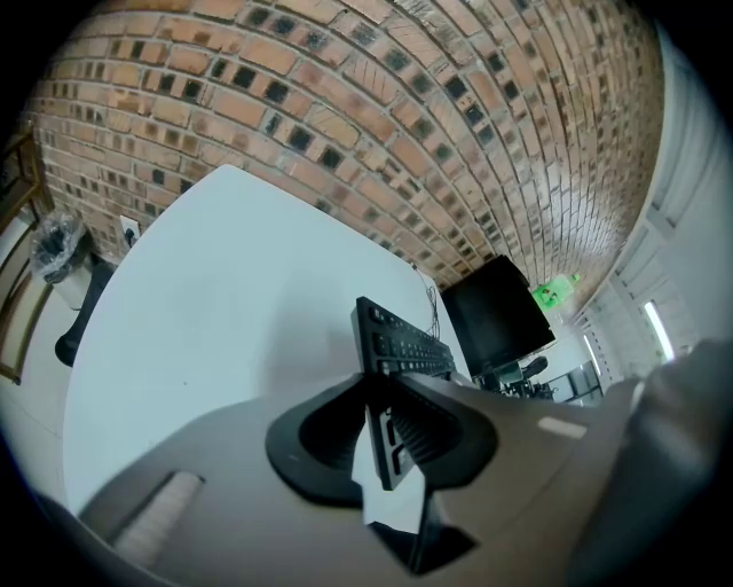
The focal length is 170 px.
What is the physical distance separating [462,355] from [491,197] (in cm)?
52.6

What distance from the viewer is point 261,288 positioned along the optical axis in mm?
222

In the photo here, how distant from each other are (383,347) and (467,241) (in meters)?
0.620

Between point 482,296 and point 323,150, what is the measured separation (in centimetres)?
75.3

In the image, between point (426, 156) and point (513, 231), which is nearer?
point (426, 156)

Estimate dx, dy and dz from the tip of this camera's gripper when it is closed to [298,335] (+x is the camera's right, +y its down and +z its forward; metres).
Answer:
(-0.108, 0.008, 0.116)

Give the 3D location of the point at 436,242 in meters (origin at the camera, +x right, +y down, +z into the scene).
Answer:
(0.233, -0.171, 0.569)

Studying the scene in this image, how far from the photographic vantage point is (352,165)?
1.122 ft

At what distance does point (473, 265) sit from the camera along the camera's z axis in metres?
0.699

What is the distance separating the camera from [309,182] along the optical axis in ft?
1.178

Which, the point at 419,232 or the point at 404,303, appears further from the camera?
the point at 419,232

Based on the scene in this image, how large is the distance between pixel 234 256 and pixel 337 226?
0.915 ft

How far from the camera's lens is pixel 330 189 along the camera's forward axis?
38.1cm

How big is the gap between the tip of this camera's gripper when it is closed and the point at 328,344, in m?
0.160

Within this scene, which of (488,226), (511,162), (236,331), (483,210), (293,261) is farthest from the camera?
(488,226)

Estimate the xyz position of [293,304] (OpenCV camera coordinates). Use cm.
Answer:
(-11.4, 2.0, 24.5)

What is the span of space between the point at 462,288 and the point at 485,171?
0.510 meters

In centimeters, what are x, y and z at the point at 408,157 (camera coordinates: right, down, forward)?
(8.8, -31.0, 33.7)

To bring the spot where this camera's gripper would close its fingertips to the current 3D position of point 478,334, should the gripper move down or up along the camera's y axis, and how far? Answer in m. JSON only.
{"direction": "down", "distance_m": 0.122}

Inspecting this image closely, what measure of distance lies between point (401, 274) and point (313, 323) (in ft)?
1.188

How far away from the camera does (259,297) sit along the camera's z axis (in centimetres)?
21.3

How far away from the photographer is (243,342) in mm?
172

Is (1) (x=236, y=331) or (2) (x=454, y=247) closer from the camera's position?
(1) (x=236, y=331)

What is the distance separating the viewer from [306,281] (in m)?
0.284

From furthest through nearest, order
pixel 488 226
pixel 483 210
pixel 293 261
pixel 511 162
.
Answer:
pixel 488 226 > pixel 483 210 > pixel 511 162 > pixel 293 261

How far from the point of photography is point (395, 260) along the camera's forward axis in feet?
1.869

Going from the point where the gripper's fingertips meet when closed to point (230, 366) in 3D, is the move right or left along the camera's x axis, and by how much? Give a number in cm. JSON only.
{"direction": "left", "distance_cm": 16.0}
